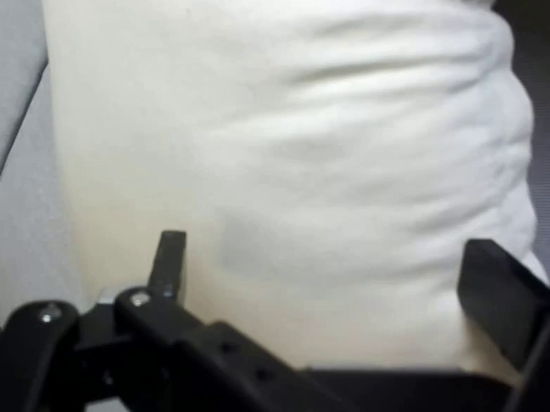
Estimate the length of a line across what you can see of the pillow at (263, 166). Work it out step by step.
Physical span ≈ 18.3 cm
Opposite edges: (59, 166), (527, 166)
Apparent span = 527 − 59 = 468 px
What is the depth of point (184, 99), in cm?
17.9
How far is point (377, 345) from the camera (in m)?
0.169
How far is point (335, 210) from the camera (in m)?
0.164
